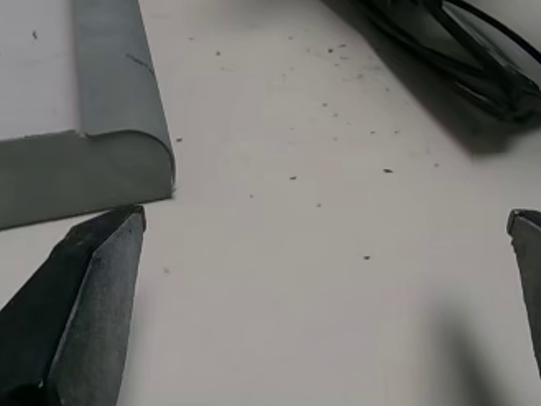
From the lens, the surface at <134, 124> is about 15.9 centimeters away.
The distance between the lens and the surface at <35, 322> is 8.4 centimeters.
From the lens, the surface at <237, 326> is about 14.4 centimeters away.
